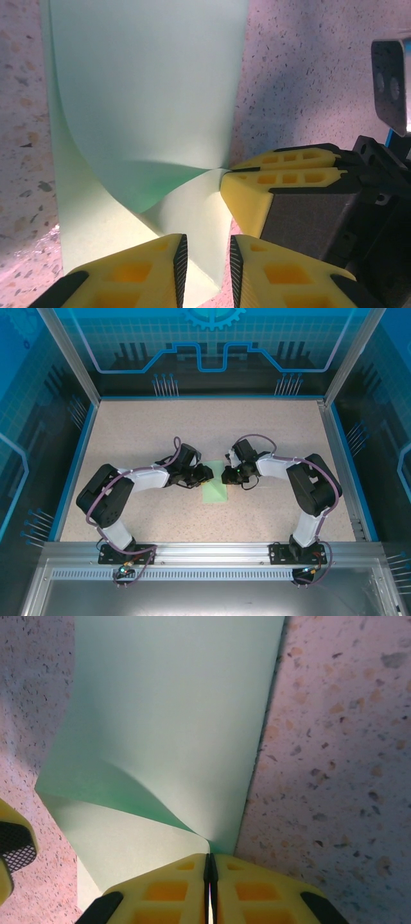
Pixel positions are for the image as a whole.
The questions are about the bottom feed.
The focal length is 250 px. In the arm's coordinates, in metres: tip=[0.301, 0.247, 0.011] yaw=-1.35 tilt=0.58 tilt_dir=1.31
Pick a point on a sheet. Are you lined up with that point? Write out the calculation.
Sheet: at (129, 840)
Spot straight below the gripper: (215, 860)
Error right in the image ≈ -0.048 m
Error up in the image ≈ -0.004 m
Image right, in the arm's axes = (cos(yaw), sin(yaw)) = (cos(-1.35), sin(-1.35)) = (0.219, -0.976)
Image up, in the arm's axes = (-sin(yaw), cos(yaw)) = (0.976, 0.219)
Move = error right × image right + error up × image up = -0.048 × (0.219, -0.976) + (-0.004) × (0.976, 0.219) = (-0.014, 0.046) m
Goal = tip + move = (0.301, 0.247) + (-0.014, 0.046) = (0.287, 0.293) m
Length of the move = √((-0.014)² + 0.046²) = 0.048 m
Lined up (within 0.02 m)? 0.048 ≥ 0.02, so no
